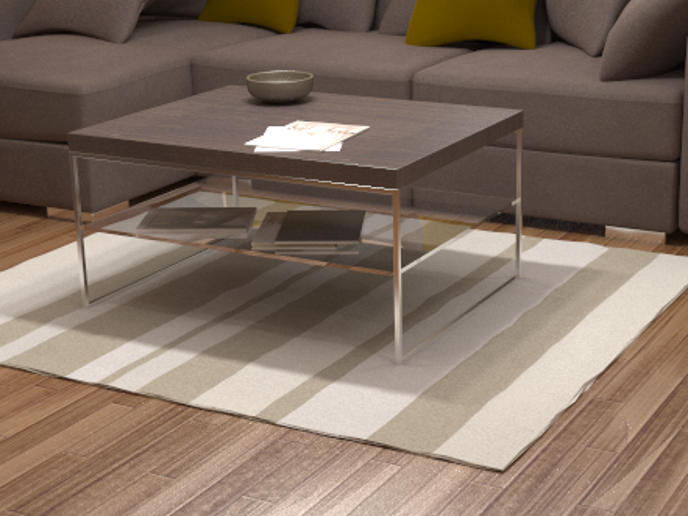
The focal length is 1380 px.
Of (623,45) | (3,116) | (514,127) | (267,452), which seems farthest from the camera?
(3,116)

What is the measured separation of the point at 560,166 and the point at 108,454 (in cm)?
221

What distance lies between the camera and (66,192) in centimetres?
523

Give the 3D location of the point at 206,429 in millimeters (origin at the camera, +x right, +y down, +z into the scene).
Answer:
(-339, 425, 3439)

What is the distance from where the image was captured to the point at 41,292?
4.47 meters

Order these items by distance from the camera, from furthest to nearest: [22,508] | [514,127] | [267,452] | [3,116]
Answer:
[3,116] > [514,127] > [267,452] > [22,508]

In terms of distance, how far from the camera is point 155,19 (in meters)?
6.42

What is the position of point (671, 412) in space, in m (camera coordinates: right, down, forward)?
(0.82, 0.39, 3.45)

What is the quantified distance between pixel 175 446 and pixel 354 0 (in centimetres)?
318

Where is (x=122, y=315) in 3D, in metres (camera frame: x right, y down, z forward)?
(-0.67, 0.18, 4.24)

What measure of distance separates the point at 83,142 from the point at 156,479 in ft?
4.32

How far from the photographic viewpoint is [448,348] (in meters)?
3.91

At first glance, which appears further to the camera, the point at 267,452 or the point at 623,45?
the point at 623,45

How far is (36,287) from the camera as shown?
4.53m

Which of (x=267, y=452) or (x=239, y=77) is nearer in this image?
(x=267, y=452)

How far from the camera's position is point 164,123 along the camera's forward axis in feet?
13.9

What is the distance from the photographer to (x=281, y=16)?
6.10m

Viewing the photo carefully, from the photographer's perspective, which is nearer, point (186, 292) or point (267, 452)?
point (267, 452)

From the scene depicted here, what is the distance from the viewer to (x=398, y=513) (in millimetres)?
2990

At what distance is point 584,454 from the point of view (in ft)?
10.6

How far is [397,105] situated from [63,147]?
143cm

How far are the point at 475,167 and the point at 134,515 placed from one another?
242 cm

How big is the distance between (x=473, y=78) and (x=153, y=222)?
4.62 feet
